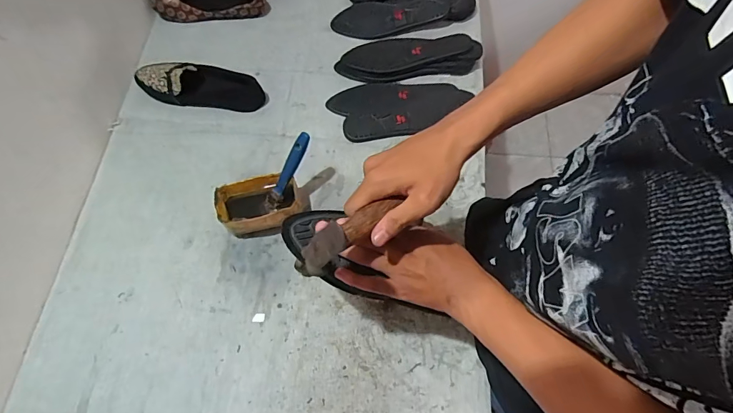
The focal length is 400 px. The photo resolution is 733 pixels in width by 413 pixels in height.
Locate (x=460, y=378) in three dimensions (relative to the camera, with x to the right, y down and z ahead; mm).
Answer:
(131, 240, 563)

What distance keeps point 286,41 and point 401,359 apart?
65.1 centimetres

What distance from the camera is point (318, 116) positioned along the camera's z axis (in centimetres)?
76.0

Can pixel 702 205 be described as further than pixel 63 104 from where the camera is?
No

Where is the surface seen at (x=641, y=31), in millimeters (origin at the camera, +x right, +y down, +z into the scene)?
(238, -152, 350)

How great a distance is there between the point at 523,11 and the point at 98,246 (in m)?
1.40

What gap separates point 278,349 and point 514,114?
0.46 metres

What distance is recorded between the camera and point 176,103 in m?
0.77

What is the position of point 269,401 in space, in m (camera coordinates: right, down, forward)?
(-0.137, 0.275, 0.569)

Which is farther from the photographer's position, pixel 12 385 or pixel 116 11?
pixel 116 11

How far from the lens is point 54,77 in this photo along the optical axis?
650 millimetres

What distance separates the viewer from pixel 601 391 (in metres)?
0.29

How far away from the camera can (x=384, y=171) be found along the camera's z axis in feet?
1.25

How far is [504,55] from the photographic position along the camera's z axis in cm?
149.5

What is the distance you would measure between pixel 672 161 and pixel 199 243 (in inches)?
25.06

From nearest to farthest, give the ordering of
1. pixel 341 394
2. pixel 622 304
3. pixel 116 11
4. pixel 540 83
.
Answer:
pixel 622 304
pixel 540 83
pixel 341 394
pixel 116 11

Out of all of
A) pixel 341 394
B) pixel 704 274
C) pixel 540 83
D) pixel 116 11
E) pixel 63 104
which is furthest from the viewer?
pixel 116 11

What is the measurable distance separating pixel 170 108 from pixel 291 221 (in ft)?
1.59

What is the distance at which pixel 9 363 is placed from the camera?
58.6cm

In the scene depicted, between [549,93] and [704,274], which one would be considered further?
[549,93]

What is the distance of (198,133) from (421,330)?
0.53 m

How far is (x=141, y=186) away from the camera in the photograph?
0.71 m

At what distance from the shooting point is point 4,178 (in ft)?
1.90
